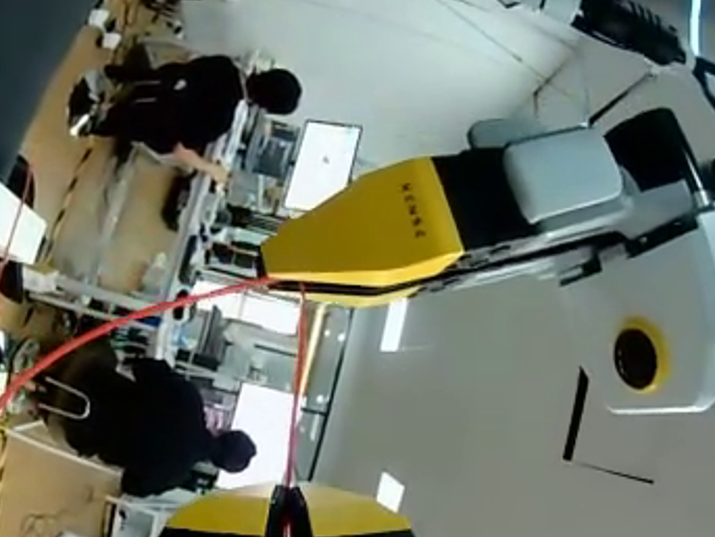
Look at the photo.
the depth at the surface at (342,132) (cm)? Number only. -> 264.7
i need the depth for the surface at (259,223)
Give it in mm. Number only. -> 4161
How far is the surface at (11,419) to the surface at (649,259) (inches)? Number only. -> 98.9
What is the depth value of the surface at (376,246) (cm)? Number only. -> 10.5
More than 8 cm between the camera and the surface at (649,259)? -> yes
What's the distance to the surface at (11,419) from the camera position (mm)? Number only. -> 1638
